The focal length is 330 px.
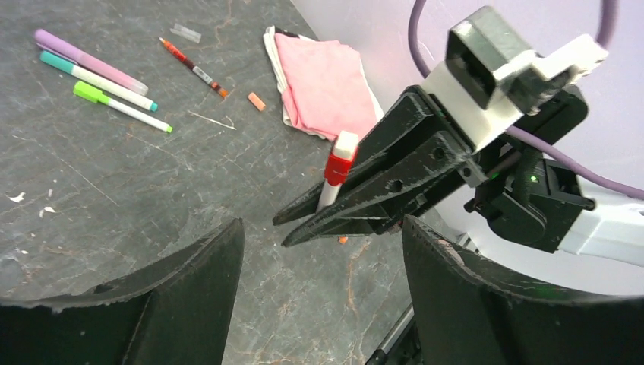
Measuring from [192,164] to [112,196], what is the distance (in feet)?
0.32

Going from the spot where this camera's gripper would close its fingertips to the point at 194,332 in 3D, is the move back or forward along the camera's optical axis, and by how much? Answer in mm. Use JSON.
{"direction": "back", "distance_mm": 58}

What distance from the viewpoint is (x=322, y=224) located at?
0.701ft

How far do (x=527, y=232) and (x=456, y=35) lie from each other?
0.595 feet

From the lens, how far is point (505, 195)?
0.26 meters

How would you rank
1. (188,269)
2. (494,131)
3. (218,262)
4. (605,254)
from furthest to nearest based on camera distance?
(605,254)
(494,131)
(218,262)
(188,269)

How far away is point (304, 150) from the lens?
548mm

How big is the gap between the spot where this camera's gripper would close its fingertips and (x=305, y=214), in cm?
7.3

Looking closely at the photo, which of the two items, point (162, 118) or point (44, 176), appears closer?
point (44, 176)

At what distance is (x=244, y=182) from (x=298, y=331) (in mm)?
203

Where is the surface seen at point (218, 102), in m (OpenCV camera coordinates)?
(-0.162, -0.121, 0.487)

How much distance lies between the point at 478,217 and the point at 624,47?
369 millimetres

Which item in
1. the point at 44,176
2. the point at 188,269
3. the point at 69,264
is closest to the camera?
the point at 188,269

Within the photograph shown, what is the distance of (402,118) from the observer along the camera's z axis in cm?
20.8

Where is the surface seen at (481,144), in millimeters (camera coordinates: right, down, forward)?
(97, -25, 205)

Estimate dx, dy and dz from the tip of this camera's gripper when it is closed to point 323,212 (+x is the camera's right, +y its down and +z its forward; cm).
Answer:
(-0.1, 0.0, 6.2)

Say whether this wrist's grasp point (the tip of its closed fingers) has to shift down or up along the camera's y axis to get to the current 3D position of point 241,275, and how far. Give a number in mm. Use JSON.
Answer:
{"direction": "down", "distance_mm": 89}

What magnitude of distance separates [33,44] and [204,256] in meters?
0.44

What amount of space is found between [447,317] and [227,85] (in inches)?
19.65

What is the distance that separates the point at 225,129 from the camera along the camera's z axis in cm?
47.0

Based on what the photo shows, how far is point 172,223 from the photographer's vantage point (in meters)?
0.36

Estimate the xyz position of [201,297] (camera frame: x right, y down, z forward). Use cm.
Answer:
(-3.7, 3.3, 9.6)

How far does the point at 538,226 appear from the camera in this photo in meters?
0.26

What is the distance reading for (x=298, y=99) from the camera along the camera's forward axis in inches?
21.74

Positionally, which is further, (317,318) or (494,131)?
(317,318)

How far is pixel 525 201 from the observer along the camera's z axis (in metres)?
0.26

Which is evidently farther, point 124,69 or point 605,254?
point 124,69
